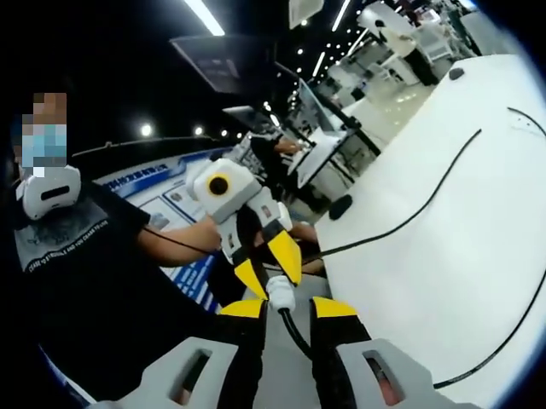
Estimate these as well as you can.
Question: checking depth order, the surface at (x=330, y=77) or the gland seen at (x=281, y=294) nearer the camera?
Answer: The gland seen at (x=281, y=294).

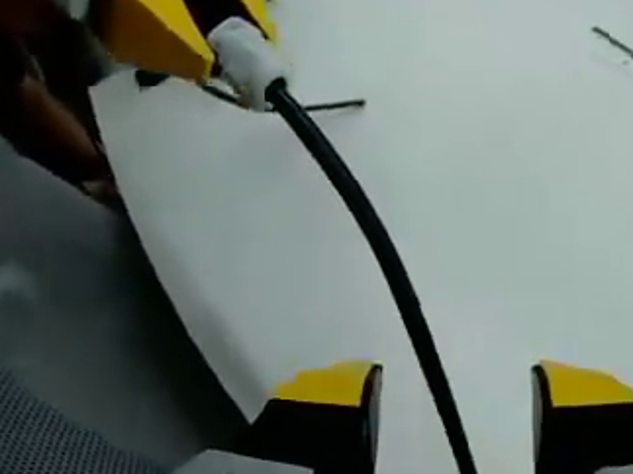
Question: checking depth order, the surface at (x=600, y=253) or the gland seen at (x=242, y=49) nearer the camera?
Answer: The gland seen at (x=242, y=49).

